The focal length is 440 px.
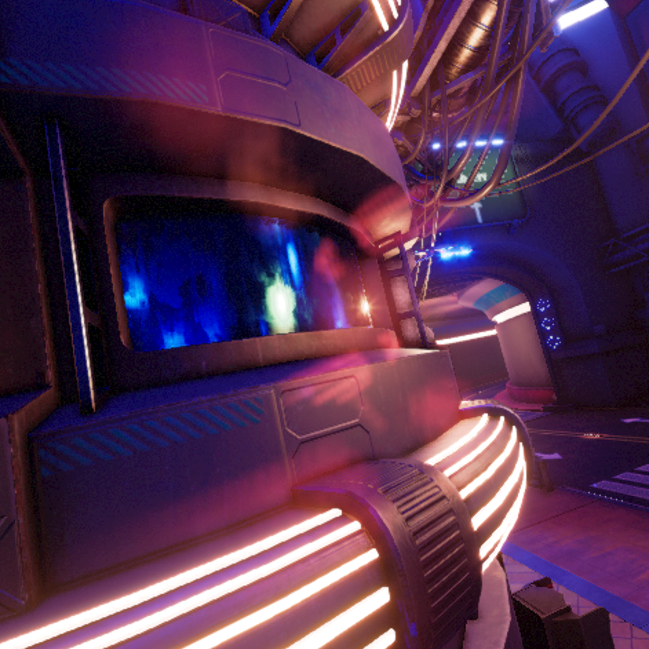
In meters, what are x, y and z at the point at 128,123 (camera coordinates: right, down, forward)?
(-1.12, -1.17, 2.63)

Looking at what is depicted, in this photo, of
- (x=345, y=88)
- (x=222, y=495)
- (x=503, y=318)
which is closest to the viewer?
(x=222, y=495)

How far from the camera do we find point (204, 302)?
127 inches

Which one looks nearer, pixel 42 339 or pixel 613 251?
pixel 42 339

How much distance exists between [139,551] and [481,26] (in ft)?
30.3

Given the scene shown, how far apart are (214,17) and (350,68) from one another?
1995 millimetres

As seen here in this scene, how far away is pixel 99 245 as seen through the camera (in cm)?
281

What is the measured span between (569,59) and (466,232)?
13881 mm

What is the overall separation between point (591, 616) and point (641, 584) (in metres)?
4.93

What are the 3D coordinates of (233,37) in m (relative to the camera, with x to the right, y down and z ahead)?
(-0.59, -1.91, 2.93)

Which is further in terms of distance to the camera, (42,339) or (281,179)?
(281,179)

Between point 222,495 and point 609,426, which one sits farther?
point 609,426

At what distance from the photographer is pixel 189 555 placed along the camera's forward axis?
2.00 meters

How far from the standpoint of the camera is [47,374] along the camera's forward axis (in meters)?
2.49

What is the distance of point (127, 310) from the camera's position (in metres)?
3.04

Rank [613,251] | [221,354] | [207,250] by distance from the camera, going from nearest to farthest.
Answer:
[221,354] → [207,250] → [613,251]

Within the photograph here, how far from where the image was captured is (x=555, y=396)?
106 feet

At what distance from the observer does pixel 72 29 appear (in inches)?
97.3

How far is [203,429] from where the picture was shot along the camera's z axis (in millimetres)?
2285

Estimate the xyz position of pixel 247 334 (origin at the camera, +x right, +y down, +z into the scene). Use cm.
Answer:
(-55, 6, 332)

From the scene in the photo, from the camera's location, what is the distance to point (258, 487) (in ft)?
7.72

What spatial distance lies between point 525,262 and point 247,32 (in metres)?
31.4

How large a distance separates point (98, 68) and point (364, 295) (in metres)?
3.10
